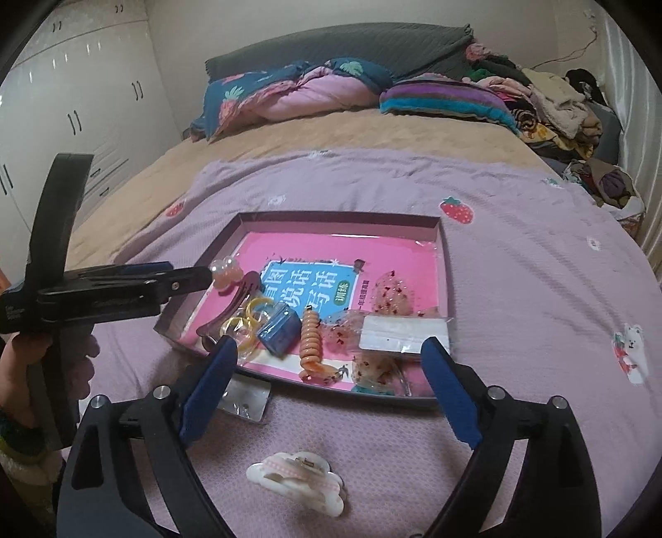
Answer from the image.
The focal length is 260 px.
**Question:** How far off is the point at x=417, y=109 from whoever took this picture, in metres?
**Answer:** ~0.852 metres

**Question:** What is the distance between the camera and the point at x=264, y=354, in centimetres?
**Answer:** ~24.2 centimetres

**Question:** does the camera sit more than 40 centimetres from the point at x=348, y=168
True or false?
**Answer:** true

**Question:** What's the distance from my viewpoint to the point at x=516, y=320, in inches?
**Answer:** ~8.4 inches

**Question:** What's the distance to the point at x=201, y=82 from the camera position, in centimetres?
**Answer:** ~172.2 centimetres

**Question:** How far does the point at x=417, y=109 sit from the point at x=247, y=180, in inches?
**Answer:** ~31.3 inches

